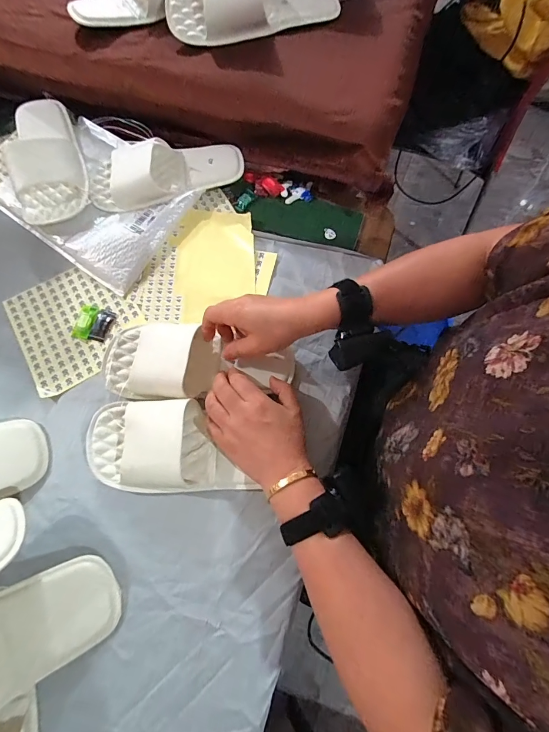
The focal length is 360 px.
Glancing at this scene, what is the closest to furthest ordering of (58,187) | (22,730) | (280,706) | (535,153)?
(22,730) < (58,187) < (280,706) < (535,153)

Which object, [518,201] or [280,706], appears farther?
[518,201]

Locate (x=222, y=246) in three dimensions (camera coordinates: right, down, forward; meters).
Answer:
(-0.078, -0.186, 0.513)

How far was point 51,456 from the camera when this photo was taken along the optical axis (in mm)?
429

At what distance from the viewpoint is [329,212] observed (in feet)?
1.768

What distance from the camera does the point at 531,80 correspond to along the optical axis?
2.378 ft

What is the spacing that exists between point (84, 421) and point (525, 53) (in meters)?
1.041

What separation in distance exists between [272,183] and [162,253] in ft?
0.679

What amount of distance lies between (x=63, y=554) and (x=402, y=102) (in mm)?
735

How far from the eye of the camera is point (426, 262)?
390 millimetres

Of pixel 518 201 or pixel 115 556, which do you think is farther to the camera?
pixel 518 201

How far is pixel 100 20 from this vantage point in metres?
0.490

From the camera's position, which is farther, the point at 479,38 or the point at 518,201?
the point at 518,201

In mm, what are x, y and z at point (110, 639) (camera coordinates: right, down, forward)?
(-168, 270, 385)

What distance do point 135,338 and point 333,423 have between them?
27.6 centimetres

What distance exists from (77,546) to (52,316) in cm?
29.2

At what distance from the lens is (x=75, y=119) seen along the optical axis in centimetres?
55.3

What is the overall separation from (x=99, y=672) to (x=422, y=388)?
44.3 cm

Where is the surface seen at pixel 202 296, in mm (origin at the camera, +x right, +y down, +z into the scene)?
(-103, -107, 497)

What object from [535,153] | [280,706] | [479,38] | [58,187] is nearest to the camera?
[58,187]

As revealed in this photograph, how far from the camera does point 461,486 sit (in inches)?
10.19

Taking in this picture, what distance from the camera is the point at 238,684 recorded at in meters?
0.380

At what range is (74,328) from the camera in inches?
18.66
